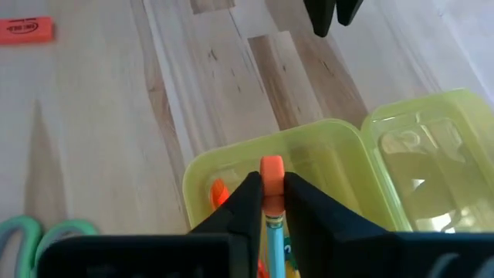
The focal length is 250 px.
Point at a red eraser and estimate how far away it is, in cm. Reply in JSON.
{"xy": [22, 28], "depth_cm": 22.4}
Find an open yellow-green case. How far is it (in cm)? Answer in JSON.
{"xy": [324, 154], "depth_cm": 22.5}
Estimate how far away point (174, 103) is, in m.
0.225
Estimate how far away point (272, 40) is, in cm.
25.4
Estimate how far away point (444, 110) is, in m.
0.251
